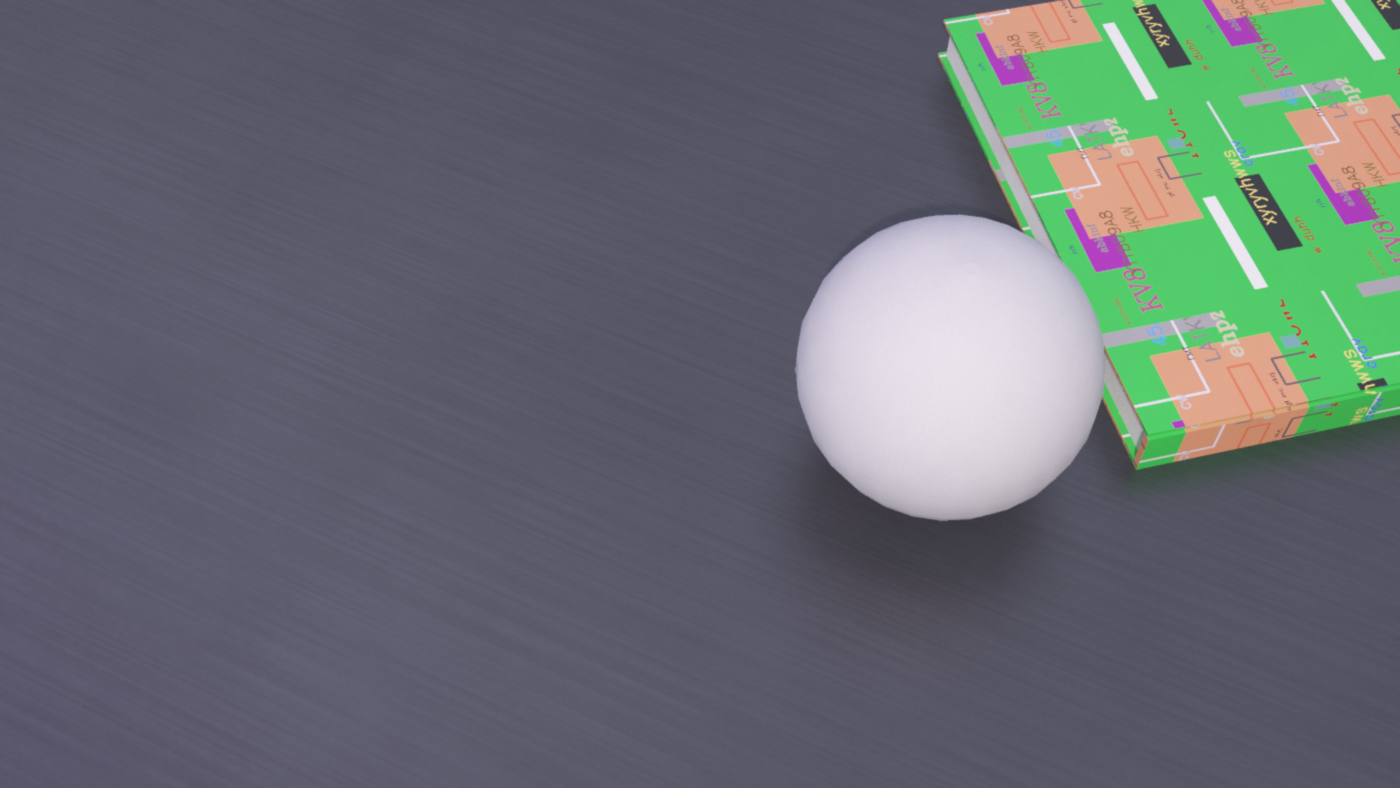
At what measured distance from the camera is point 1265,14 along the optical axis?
1.467 ft

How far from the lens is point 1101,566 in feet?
1.177

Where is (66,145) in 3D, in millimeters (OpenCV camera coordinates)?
(-172, -67, 432)

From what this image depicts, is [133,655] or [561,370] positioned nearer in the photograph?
[133,655]

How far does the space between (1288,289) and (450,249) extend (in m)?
0.210

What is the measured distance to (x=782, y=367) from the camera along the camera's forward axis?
391 mm

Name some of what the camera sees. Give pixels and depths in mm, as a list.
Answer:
- ball (950, 367): 316 mm

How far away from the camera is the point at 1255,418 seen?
1.207 feet

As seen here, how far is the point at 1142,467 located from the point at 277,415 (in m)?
0.205

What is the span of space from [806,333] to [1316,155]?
6.46 inches

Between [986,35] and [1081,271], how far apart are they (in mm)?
86

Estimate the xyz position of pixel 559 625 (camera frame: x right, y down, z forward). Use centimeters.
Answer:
(-3.1, 5.1, 34.9)

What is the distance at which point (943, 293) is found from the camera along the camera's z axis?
32.0 cm

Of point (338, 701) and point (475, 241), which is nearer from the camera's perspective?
point (338, 701)

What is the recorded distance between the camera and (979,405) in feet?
1.040

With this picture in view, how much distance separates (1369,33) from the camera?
443mm

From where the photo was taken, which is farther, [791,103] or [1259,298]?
[791,103]

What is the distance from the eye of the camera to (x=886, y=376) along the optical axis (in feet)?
1.052
